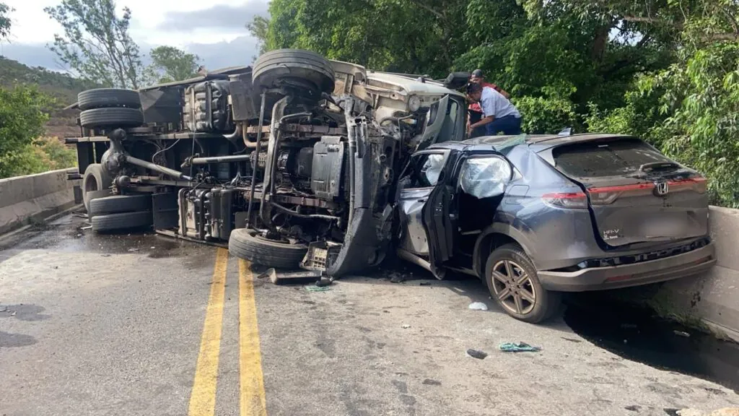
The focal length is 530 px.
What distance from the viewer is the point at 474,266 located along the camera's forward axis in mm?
5438

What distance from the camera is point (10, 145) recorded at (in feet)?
46.2

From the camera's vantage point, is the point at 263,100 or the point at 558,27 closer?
the point at 263,100

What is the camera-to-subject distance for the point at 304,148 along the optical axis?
7.38 meters

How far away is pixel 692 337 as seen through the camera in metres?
4.64

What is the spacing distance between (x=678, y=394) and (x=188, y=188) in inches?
313

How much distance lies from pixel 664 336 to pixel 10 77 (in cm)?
4952

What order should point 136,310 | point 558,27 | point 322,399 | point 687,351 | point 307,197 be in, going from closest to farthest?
point 322,399, point 687,351, point 136,310, point 307,197, point 558,27

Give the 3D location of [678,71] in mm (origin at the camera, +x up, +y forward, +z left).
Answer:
(1805, 7000, -4094)

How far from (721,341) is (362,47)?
39.9ft

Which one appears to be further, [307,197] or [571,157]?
[307,197]

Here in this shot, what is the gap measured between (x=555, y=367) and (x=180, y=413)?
266 cm

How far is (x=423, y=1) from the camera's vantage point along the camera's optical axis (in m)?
14.2

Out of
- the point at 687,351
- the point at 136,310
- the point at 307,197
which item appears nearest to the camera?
the point at 687,351

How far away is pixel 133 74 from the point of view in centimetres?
4366

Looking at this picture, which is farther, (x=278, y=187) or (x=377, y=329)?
(x=278, y=187)

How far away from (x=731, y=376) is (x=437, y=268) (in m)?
2.73

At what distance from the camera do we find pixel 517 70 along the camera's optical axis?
1116 cm

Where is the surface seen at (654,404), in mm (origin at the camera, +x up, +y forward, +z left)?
(-1260, 3393, -1831)

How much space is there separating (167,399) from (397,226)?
11.3ft

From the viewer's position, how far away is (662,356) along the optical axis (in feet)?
14.0

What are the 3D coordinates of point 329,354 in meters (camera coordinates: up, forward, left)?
(-1.16, 4.18, 0.32)

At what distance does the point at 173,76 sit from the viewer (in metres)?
53.1
